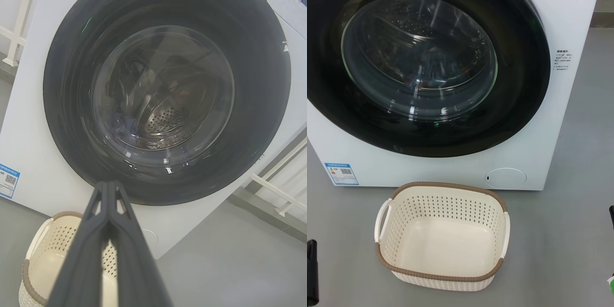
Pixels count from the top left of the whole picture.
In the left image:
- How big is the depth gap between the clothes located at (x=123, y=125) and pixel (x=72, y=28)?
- 16.1 centimetres
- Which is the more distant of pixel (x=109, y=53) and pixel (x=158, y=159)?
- Pixel (x=158, y=159)
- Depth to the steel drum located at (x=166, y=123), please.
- 47.9 centimetres
